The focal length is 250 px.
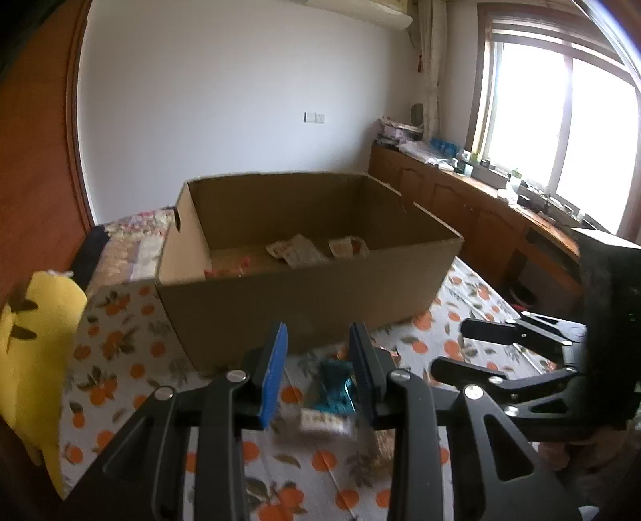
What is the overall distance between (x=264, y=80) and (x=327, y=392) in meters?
1.950

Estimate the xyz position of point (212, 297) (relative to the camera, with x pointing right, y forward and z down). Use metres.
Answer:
(-0.075, 0.160, 0.022)

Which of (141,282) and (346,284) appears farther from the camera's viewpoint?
(141,282)

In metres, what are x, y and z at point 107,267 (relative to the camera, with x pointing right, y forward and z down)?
(-0.691, 0.583, 0.006)

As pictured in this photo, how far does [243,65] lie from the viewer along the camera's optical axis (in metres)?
1.275

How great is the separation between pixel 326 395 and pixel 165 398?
172 millimetres

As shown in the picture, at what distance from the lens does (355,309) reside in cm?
23.5

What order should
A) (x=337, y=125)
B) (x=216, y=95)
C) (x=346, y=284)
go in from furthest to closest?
(x=337, y=125), (x=216, y=95), (x=346, y=284)

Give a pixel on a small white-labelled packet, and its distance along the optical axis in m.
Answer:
(324, 422), 0.178 m

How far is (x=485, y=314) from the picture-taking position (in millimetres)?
323

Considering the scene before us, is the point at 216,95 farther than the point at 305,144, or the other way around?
the point at 305,144

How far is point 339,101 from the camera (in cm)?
170.2

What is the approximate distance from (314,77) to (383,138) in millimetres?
800

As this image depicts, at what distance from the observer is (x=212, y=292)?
15.8 centimetres

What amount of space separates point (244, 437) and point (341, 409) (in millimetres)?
90

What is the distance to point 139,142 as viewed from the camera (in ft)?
4.199

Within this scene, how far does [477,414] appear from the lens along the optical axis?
53 mm

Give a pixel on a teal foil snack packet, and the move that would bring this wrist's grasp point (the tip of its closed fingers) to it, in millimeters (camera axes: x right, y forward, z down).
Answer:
(334, 386), offset (15, 81, 79)

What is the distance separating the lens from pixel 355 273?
200 mm

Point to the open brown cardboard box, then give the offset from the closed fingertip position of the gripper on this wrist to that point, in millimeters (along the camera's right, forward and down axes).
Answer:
[304, 292], offset (-11, 61, -14)
